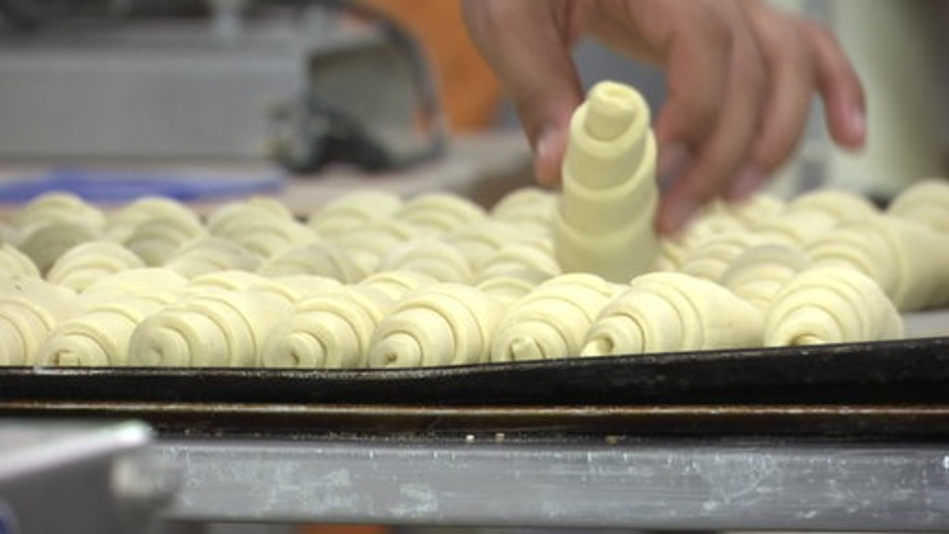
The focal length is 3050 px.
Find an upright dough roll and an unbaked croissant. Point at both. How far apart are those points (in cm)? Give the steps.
Upright dough roll: pixel (608, 188), depth ~ 151.9 cm
Unbaked croissant: pixel (673, 317), depth ~ 140.1 cm
Offset across the image ~ 6.7 cm
Depth offset = 151.9 - 140.1 = 11.8 cm
Total distance = sqrt(offset across the image**2 + depth offset**2) = sqrt(6.7**2 + 11.8**2) = 13.6 cm
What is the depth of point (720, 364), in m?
1.287
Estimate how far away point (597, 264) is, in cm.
156.1
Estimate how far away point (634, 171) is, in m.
1.515
